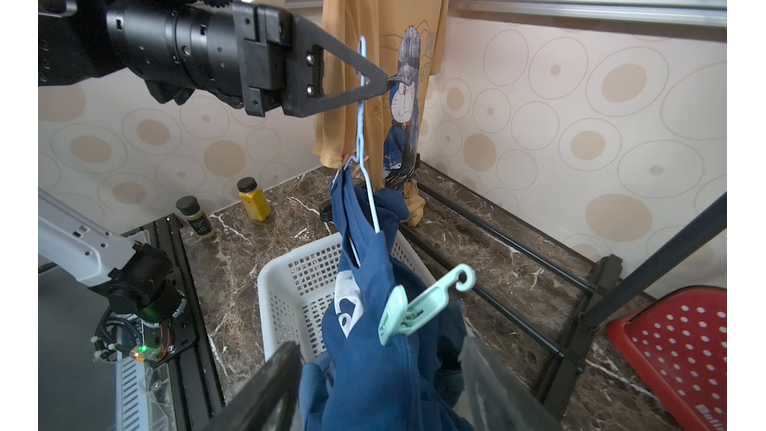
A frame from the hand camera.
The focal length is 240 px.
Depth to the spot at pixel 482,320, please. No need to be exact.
0.46 m
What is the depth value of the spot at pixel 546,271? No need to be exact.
0.53 m
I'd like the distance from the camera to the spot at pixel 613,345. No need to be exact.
0.42 m
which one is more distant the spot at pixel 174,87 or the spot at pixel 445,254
the spot at pixel 445,254
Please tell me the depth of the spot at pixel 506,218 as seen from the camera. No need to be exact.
0.65 m
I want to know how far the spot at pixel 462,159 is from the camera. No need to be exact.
0.75 m
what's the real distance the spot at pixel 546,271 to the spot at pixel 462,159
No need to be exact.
0.37 m
